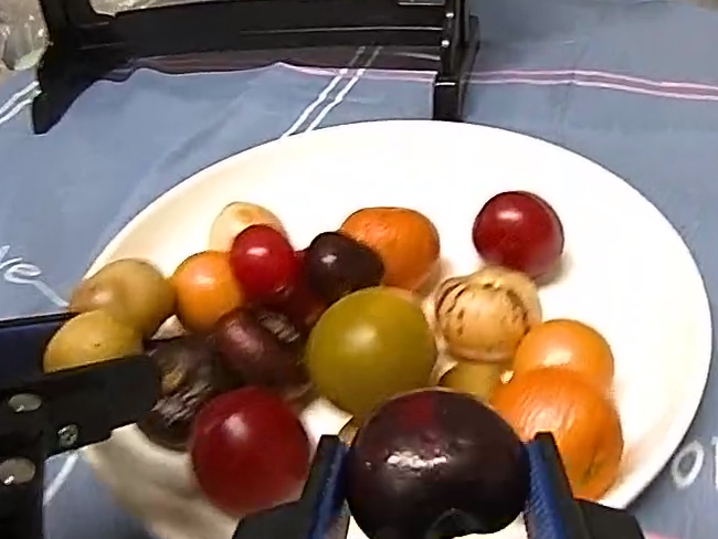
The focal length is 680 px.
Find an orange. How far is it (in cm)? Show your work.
Pixel: (538, 401)
Edges: (521, 371), (618, 474)
Size in the image = √((618 − 521)² + (474 − 371)²) = 141 px
Actual size ≈ 4.2 cm
Depth = focal length × actual size ÷ size in the image = 680 × 4.2 ÷ 141 = 20.3 cm
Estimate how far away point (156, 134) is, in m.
0.431
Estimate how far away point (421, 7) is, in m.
0.456
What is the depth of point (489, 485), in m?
0.108
